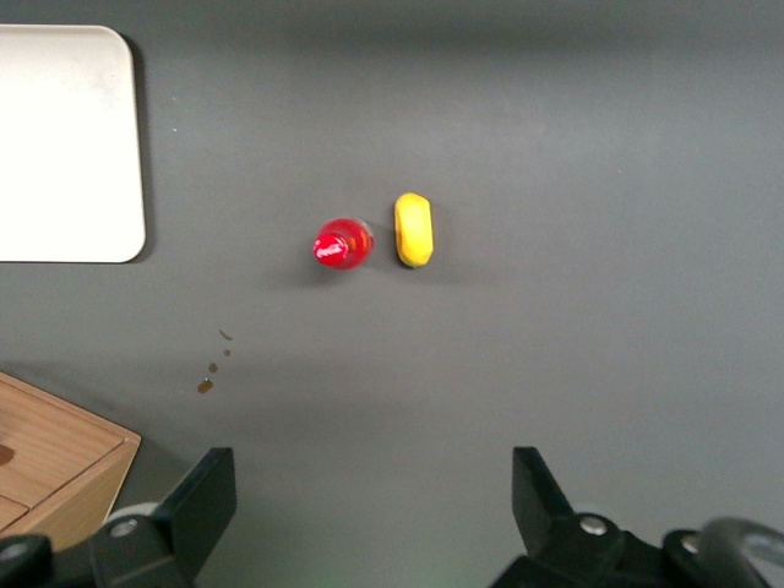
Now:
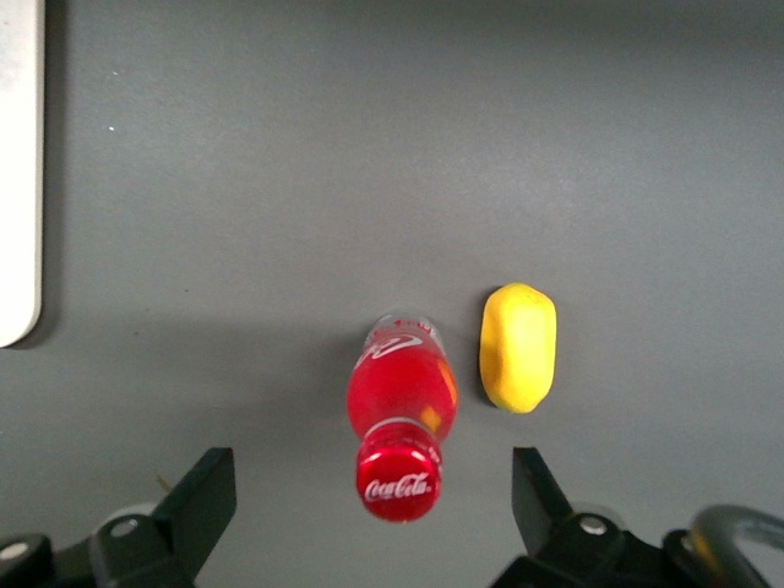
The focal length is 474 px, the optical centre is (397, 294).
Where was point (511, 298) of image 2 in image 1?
[403, 200]
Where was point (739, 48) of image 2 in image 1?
[522, 50]
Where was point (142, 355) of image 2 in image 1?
[204, 259]
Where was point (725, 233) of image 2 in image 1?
[529, 155]
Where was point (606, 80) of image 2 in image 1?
[450, 74]
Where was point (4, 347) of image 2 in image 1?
[125, 262]
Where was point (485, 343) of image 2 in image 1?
[396, 230]
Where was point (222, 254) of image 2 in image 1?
[244, 195]
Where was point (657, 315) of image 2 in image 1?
[495, 207]
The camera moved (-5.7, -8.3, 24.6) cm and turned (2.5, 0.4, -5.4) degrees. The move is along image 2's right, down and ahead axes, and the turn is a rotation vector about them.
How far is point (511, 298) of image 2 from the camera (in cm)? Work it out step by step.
In image 1: (403, 200)
Lens distortion: small
With the camera's turn undone = (403, 200) rotated by (-2.5, -0.4, 5.4) degrees = (407, 222)
Disparity in x = 407 − 511 = -104 px
Pixels from centre = 407 − 397 = 10 px
Depth = (focal length × move right − pixels from centre × move ahead) ÷ disparity = (474 × (-5.7) − 10 × 24.6) ÷ (-104) = (-2701.8 − 246) ÷ (-104) = -2947.8 ÷ (-104) = 28.3 cm
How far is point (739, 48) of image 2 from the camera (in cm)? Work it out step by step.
In image 1: (522, 50)
Lens distortion: small
With the camera's turn undone = (522, 50) rotated by (-2.5, -0.4, 5.4) degrees = (537, 88)
Disparity in x = 537 − 739 = -202 px
Pixels from centre = 537 − 397 = 140 px
Depth = (focal length × move right − pixels from centre × move ahead) ÷ disparity = (474 × (-5.7) − 140 × 24.6) ÷ (-202) = (-2701.8 − 3444) ÷ (-202) = -6145.8 ÷ (-202) = 30.4 cm
